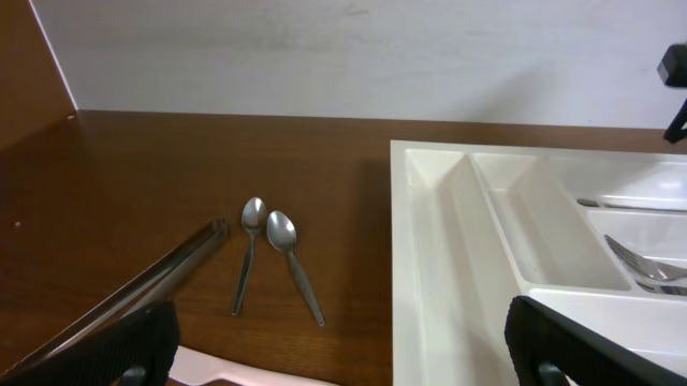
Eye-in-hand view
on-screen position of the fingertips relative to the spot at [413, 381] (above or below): above
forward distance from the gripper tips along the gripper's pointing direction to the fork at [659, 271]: 19 centimeters
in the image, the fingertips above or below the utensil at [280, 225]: below
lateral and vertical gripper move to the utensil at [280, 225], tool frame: 6 centimeters to the left; 11 centimeters down
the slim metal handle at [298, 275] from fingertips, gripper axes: 4 centimeters to the left; 14 centimeters down; 19 centimeters forward
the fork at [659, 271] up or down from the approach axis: down
